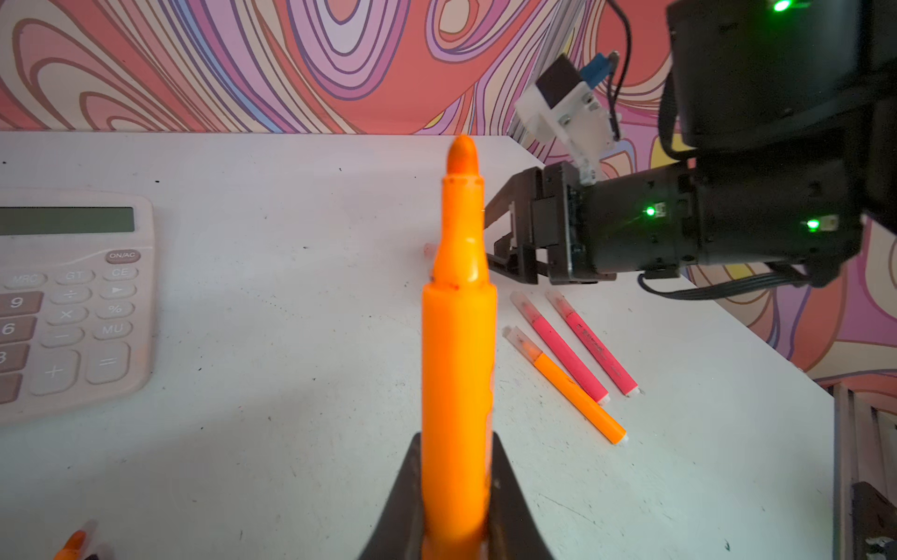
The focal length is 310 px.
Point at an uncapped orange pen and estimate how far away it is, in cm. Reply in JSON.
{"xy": [458, 339], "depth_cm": 6.0}
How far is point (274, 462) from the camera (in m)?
0.196
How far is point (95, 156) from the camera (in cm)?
31.3
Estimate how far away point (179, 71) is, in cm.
37.4
